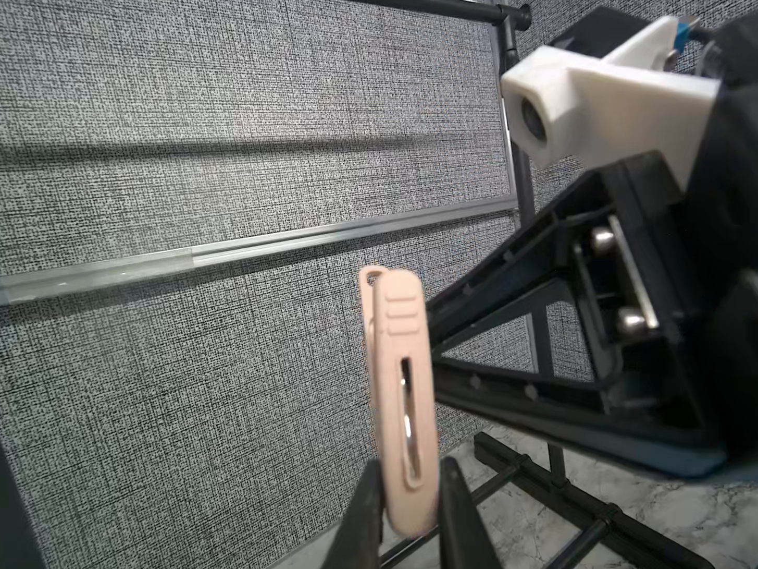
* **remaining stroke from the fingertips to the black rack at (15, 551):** 68 mm
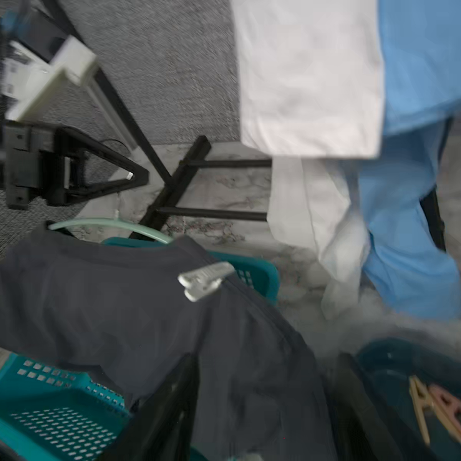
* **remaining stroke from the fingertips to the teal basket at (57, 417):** 140 mm
